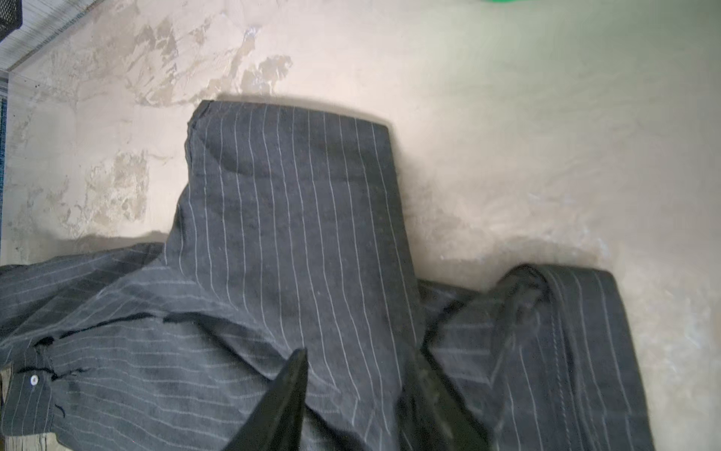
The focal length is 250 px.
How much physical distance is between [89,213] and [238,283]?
336mm

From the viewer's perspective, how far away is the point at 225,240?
184mm

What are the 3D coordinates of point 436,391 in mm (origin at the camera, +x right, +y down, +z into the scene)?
(23, 45, 72)

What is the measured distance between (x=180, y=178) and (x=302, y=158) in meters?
0.19

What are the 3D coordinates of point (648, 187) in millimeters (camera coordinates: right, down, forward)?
(160, -18, 138)

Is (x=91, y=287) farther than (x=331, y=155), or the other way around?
(x=91, y=287)

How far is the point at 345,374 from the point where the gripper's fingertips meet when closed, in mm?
65

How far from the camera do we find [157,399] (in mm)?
260

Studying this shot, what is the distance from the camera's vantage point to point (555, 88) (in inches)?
6.12

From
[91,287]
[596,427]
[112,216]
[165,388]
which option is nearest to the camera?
[596,427]

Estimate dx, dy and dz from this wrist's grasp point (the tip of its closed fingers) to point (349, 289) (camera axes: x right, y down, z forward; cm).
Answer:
(-0.3, -1.3, 5.9)

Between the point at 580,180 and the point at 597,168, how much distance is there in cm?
1.0

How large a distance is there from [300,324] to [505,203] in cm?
14.9

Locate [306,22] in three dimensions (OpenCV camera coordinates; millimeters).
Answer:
(-44, -167, 226)

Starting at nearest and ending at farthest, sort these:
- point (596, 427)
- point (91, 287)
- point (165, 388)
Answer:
point (596, 427) → point (165, 388) → point (91, 287)

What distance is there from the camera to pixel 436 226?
17.8 cm

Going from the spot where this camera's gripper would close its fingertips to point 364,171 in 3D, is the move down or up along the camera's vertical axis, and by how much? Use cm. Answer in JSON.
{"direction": "up", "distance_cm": 8.3}

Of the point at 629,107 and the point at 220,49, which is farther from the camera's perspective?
the point at 220,49

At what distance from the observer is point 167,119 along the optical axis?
29.3 cm

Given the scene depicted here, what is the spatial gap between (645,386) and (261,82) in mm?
341

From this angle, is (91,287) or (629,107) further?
(91,287)

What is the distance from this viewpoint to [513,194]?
6.36 inches

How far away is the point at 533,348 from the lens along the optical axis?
0.14 meters

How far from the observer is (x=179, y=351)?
0.24m

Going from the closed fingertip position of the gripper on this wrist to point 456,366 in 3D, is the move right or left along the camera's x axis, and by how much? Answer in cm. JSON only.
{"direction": "right", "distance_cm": 5.7}

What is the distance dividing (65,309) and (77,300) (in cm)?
2.0

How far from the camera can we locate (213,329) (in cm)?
22.2
